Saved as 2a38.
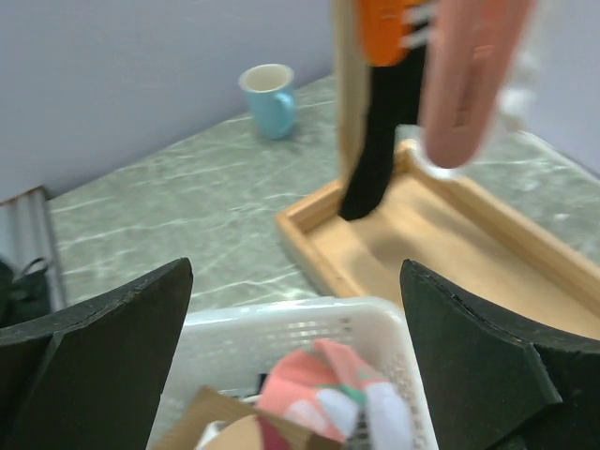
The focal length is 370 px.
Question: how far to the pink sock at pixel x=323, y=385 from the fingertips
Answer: Roughly 22.3 centimetres.

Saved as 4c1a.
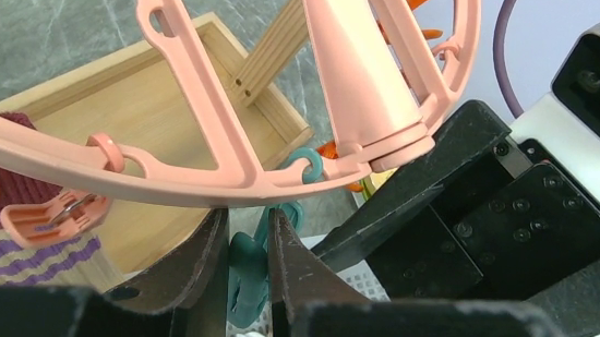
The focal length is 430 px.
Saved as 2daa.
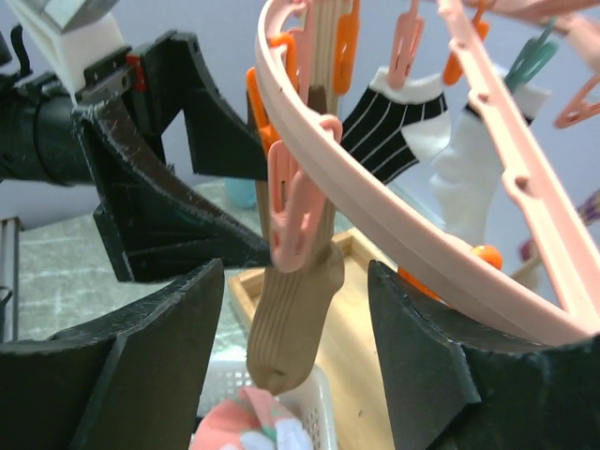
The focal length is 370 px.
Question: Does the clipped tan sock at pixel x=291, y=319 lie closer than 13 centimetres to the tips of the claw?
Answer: No.

